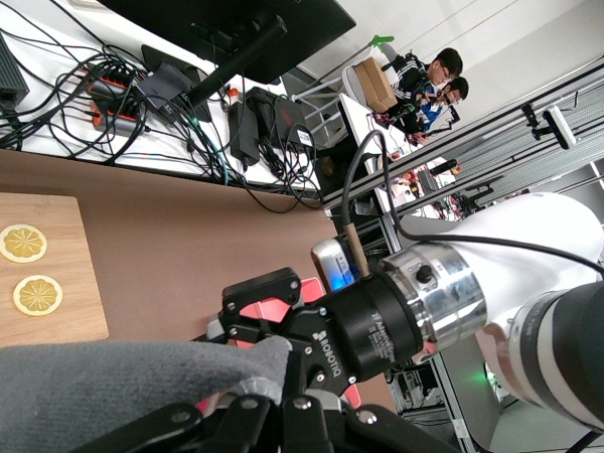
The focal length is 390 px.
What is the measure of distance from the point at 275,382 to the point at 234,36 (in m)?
0.98

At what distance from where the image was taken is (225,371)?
14.1cm

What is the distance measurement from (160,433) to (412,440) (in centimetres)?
6.5

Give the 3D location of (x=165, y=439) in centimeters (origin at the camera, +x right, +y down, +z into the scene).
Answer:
(-3.6, 5.5, 10.1)

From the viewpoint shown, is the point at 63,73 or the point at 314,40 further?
the point at 314,40

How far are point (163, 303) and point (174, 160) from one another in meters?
0.35

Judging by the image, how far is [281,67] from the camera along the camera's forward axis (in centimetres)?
113.9

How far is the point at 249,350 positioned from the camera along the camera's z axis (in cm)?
15.4

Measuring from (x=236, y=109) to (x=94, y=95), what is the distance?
46.1 cm

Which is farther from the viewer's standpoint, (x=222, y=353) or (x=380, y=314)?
(x=380, y=314)

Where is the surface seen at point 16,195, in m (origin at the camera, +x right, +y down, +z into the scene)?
(-0.432, -0.047, 0.594)

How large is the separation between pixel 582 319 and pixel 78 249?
67.5cm

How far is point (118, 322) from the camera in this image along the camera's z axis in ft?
2.17

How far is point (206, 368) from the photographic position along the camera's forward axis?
0.14 meters

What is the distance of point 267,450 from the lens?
116 millimetres

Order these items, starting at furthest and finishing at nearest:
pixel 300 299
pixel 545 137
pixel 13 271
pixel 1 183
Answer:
1. pixel 545 137
2. pixel 1 183
3. pixel 13 271
4. pixel 300 299

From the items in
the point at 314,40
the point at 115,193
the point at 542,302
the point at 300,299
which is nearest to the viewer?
the point at 542,302

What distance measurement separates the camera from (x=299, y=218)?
128.2 centimetres

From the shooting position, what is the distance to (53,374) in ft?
0.46

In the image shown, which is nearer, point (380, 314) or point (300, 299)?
point (380, 314)

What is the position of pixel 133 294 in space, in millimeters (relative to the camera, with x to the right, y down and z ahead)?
(-303, 122, 704)

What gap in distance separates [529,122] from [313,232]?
2.361 ft

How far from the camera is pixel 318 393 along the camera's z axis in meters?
0.23
